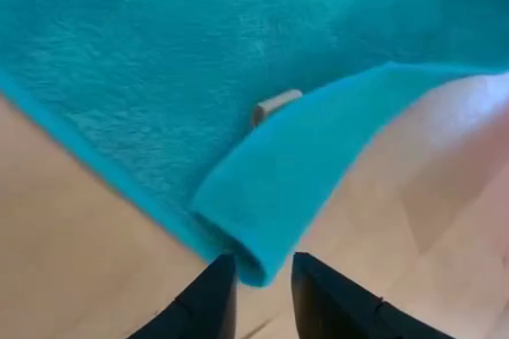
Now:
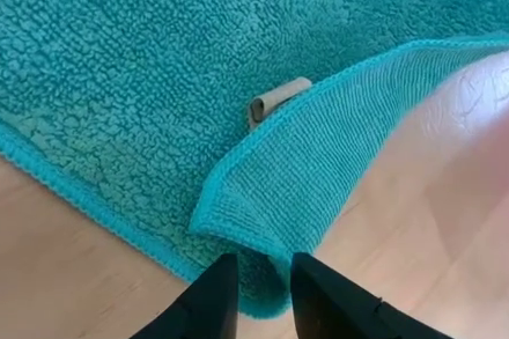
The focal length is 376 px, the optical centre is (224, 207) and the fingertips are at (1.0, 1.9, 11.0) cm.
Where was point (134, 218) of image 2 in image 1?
[160, 199]
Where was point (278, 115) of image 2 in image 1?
[276, 122]
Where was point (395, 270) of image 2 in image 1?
[369, 258]
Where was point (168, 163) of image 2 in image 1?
[187, 157]
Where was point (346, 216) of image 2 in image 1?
[329, 210]
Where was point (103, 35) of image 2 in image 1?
[143, 54]
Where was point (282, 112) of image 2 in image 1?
[280, 120]
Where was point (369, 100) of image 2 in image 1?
[353, 113]
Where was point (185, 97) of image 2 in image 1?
[203, 105]
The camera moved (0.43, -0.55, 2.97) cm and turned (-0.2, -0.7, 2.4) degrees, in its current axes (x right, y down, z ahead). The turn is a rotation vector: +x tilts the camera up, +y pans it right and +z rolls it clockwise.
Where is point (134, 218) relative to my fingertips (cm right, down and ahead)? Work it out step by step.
Same point in image 1: (160, 199)
Lens distortion: small
Corrected for the turn = (160, 199) rotated by (0.2, 0.7, -2.4) degrees = (164, 200)
Shift in x = 164 - 134 = 30 px
Pixels from centre = 164 - 224 = -60 px
Depth = (focal length · move right - pixels from centre · move ahead) / shift = (376 · 0.43 - (-60) · 2.97) / 30 = (161.68 - (-178.2)) / 30 = 339.88 / 30 = 11.3 cm
Right of the camera = (x - centre x) · depth / focal length = (134 - 224) · 11.3 / 376 = -2.7 cm
Down from the camera = (y - centre y) · depth / focal length = (218 - 207) · 11.3 / 376 = 0.3 cm
Offset = (right, down, depth) - fingertips = (-2.7, 0.3, 11.3) - (1.0, 1.9, 11.0) = (-3.7, -1.6, 0.3) cm
Is that point where the fingertips would close? maybe
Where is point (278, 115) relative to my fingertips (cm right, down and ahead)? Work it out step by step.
Same point in image 1: (276, 122)
Lens distortion: small
Corrected for the turn = (276, 122) rotated by (0.2, 0.7, -2.4) degrees = (277, 118)
Shift in y = 118 - 115 = 3 px, too small to triangulate
Depth by eye ≈ 13.1 cm
Right of the camera = (x - centre x) · depth / focal length = (278 - 224) · 13.1 / 376 = 1.9 cm
Down from the camera = (y - centre y) · depth / focal length = (115 - 207) · 13.1 / 376 = -3.2 cm
Offset = (right, down, depth) - fingertips = (1.9, -3.2, 13.1) - (1.0, 1.9, 11.0) = (0.9, -5.1, 2.1) cm
Is that point where the fingertips would close? no
